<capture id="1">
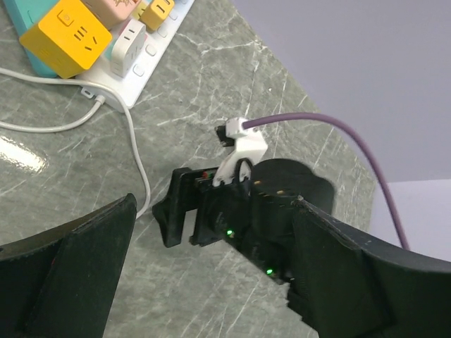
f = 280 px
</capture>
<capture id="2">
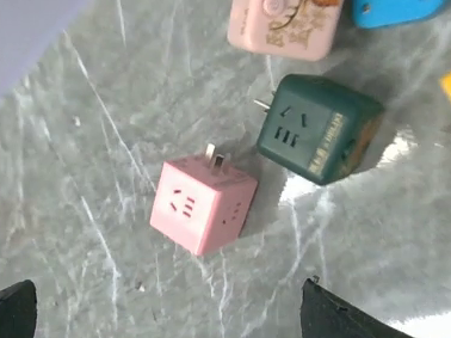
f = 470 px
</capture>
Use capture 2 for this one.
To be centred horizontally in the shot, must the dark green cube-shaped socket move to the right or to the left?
left
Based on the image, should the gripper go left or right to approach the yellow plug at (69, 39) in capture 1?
left
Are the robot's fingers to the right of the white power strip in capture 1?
Yes
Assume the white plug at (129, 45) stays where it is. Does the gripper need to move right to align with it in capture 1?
No
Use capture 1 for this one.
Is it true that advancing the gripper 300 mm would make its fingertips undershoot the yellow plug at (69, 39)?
No
